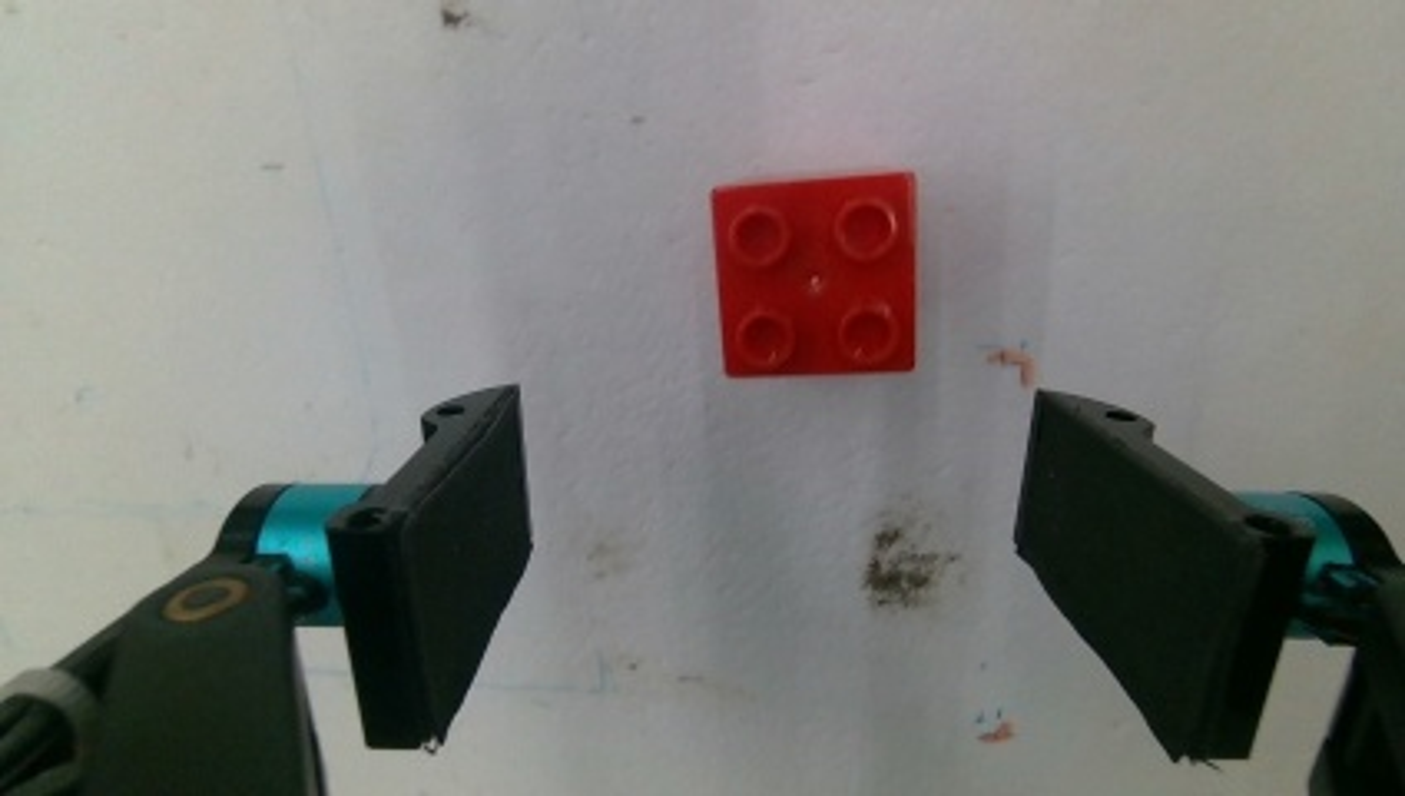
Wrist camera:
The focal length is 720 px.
Q: Give me the width of the red brick, please. Report lengths in mm.
A: It's about 31 mm across.
Q: What is the distance between the camera and the red brick (mm)?
A: Approximately 112 mm.
